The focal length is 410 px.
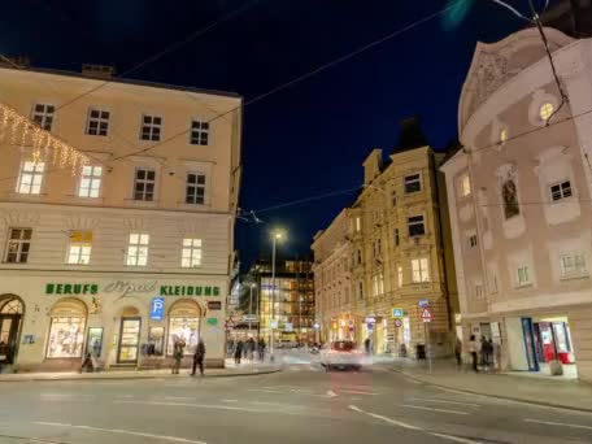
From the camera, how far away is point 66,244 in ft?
78.8

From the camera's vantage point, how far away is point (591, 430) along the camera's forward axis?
812 cm

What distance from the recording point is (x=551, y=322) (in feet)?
73.3

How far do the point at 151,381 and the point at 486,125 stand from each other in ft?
70.5

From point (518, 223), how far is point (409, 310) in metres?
15.6

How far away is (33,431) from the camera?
313 inches

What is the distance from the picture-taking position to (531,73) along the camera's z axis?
18.8 metres

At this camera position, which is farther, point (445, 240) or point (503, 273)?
point (445, 240)

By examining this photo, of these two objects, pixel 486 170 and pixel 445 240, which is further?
pixel 445 240

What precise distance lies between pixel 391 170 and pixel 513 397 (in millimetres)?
27487

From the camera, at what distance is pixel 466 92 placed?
24085mm

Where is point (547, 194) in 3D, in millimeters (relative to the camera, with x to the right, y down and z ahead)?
(11609, -1287, 18437)

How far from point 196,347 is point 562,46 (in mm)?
23040

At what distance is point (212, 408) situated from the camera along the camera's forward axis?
10.5 meters

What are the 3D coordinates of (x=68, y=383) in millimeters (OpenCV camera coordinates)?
(-9385, 6677, 17208)

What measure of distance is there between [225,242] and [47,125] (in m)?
13.0

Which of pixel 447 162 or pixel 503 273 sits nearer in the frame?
pixel 503 273

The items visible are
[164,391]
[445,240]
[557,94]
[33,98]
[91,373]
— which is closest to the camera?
[164,391]

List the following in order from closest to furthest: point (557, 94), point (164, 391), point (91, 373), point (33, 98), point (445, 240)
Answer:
point (164, 391), point (557, 94), point (91, 373), point (33, 98), point (445, 240)

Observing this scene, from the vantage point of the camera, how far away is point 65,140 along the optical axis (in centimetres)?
2536

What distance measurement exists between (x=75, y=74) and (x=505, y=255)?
2723 cm

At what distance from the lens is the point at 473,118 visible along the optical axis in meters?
23.1

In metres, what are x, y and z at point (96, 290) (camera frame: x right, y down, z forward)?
(-11.32, 3.88, 23.67)
